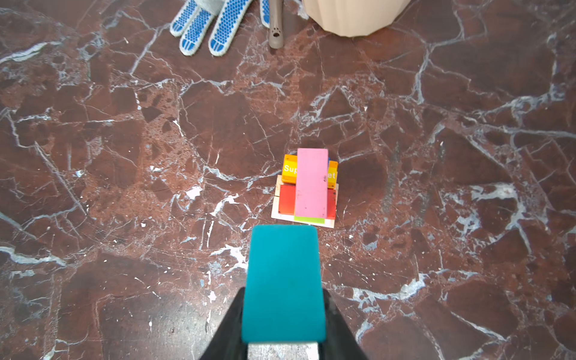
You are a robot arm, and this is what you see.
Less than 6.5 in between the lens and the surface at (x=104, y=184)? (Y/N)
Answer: N.
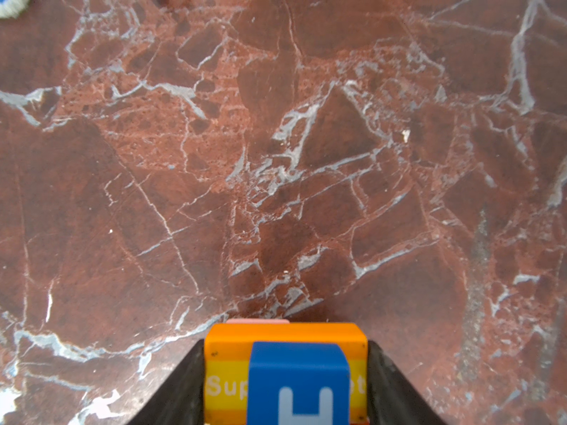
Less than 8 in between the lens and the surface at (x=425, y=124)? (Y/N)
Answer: Y.
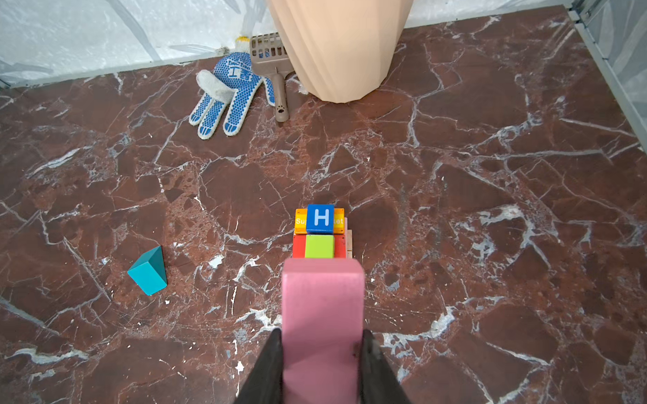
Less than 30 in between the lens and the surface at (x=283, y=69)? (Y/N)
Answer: Y.
